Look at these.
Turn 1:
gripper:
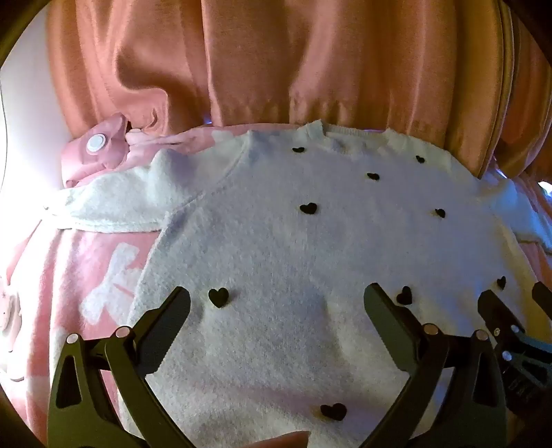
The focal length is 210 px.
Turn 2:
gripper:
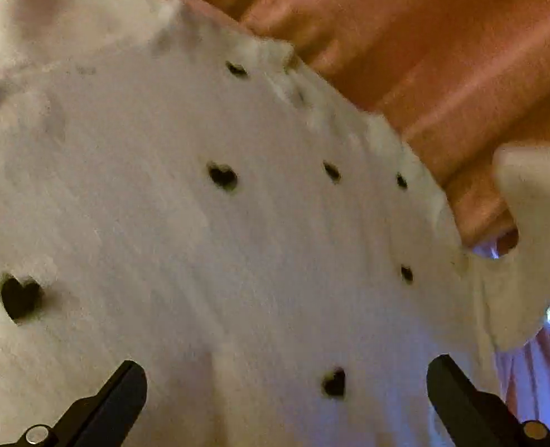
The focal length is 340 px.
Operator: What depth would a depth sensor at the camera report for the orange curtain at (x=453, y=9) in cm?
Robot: 27.8 centimetres
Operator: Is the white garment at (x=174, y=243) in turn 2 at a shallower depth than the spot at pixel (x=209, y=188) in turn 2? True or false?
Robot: true
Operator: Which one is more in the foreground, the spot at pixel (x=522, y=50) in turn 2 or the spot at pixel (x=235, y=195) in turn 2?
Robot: the spot at pixel (x=235, y=195) in turn 2
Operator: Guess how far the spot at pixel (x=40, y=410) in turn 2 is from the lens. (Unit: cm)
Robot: 7.6 centimetres
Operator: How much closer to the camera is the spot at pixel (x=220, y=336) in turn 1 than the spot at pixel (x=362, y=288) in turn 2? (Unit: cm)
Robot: 7.7 centimetres
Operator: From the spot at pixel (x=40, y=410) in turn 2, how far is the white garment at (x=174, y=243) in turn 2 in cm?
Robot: 8.9 centimetres
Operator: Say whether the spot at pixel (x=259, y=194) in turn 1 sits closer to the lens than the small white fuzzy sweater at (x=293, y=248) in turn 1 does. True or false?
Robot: false
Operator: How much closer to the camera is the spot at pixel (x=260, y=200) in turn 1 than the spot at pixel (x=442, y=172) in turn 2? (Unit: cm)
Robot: 18.3 centimetres
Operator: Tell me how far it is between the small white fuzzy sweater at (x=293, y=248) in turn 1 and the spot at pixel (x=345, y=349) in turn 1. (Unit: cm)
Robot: 9.2 centimetres
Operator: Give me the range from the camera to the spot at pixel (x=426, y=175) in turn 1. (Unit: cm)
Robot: 23.6 centimetres
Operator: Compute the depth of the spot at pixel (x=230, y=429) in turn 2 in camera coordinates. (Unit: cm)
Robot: 11.2 centimetres
